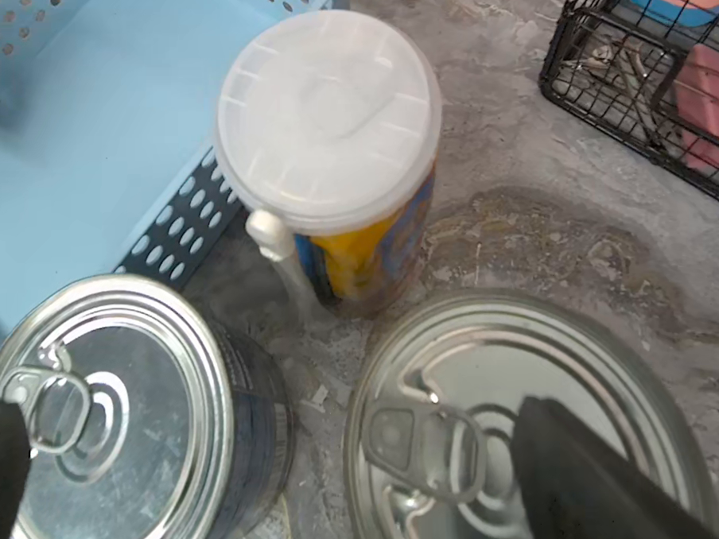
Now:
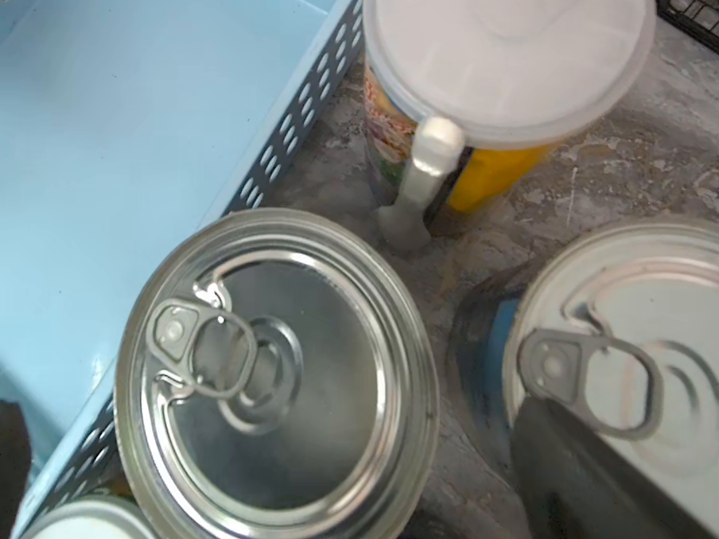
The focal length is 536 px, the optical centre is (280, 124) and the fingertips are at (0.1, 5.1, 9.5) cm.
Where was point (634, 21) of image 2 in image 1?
[419, 122]
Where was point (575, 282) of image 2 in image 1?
[411, 353]
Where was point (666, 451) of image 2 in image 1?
[489, 514]
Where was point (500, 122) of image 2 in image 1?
[311, 211]
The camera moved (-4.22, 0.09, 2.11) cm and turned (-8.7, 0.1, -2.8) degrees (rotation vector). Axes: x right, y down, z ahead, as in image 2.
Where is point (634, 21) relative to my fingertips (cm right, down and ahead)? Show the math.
In image 1: (419, 122)
Lens distortion: small
Corrected for the turn = (419, 122) rotated by (8.7, -0.1, 2.8) degrees = (421, 47)
Parallax in x = 421 - 634 = -213 px
Pixels from centre = 421 - 280 = 141 px
Depth = (focal length * move right - pixels from centre * move ahead) / parallax = (536 * (-4.22) - 141 * 2.11) / (-213) = (-2261.92 - 297.51) / (-213) = -2559.43 / (-213) = 12.0 cm
Right of the camera: about 8.0 cm
Down from the camera: about -2.1 cm
From the fingertips = (right, down, depth) - fingertips = (8.0, -2.1, 12.0) - (0.1, 5.1, 9.5) = (7.9, -7.2, 2.5) cm
Between the fingers? no
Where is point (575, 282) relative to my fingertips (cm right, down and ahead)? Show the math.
In image 1: (411, 353)
Lens distortion: small
Corrected for the turn = (411, 353) rotated by (8.7, -0.1, 2.8) degrees = (394, 268)
Parallax in x = 394 - 575 = -181 px
Pixels from centre = 394 - 280 = 114 px
Depth = (focal length * move right - pixels from centre * move ahead) / parallax = (536 * (-4.22) - 114 * 2.11) / (-181) = (-2261.92 - 240.54) / (-181) = -2502.46 / (-181) = 13.8 cm
Right of the camera: about 7.6 cm
Down from the camera: about 3.8 cm
From the fingertips = (right, down, depth) - fingertips = (7.6, 3.8, 13.8) - (0.1, 5.1, 9.5) = (7.5, -1.3, 4.3) cm
Between the fingers? no
